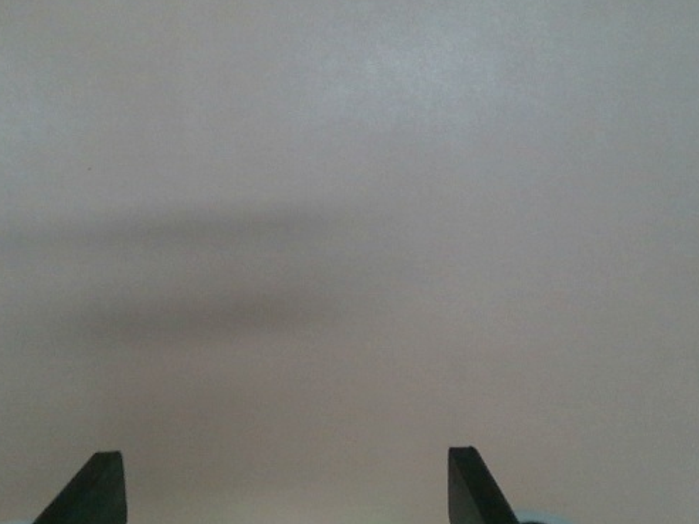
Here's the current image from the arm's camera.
* **more remote of the spot at pixel [388, 93] and the spot at pixel [608, 440]:** the spot at pixel [608, 440]
* **the spot at pixel [611, 54] ↔ the spot at pixel [571, 129] distance:** 8 centimetres
* **the spot at pixel [571, 129] z-depth:** 60 centimetres
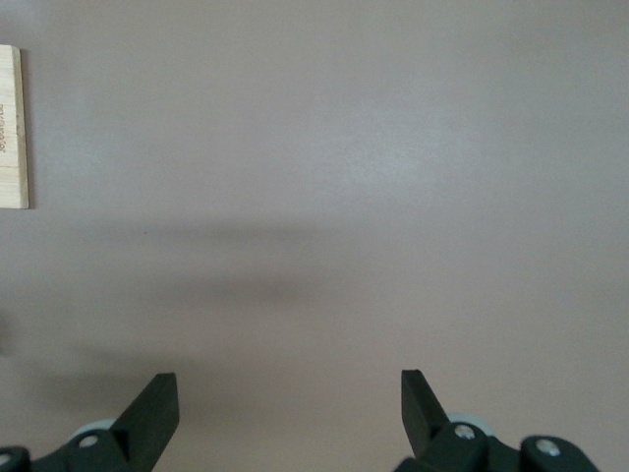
* **more remote of the spot at pixel [426, 403] and the spot at pixel [235, 195]:** the spot at pixel [235, 195]
* **the spot at pixel [426, 403] ↔ the spot at pixel [235, 195] distance:** 50 centimetres
* **the spot at pixel [256, 293] z-depth:** 60 centimetres
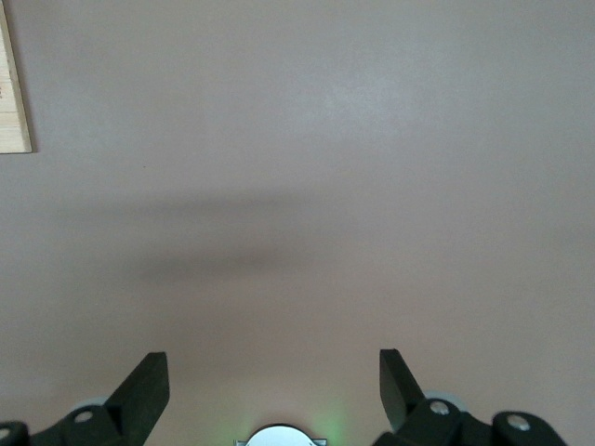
* **more remote of the spot at pixel [529, 158] and the spot at pixel [59, 410]:** the spot at pixel [59, 410]
* **the spot at pixel [59, 410] ↔ the spot at pixel [271, 299] distance:** 49 centimetres
* **the spot at pixel [297, 313] z-depth:** 65 centimetres
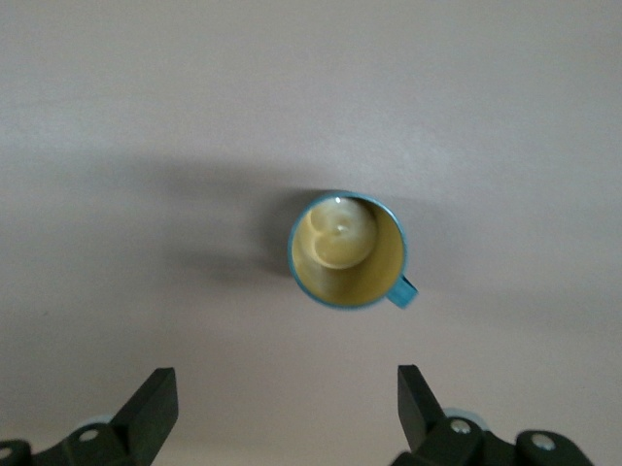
* **the spot at pixel [211, 149] ↔ the spot at pixel [71, 21] distance:** 16 centimetres
* **the spot at pixel [211, 149] z-depth:** 34 centimetres
